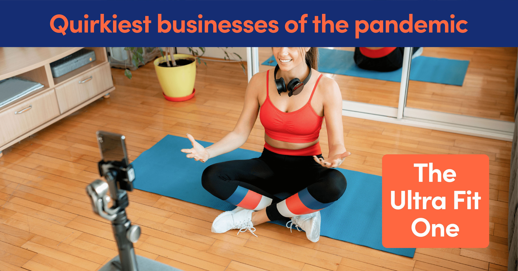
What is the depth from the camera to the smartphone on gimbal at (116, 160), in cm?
86.6
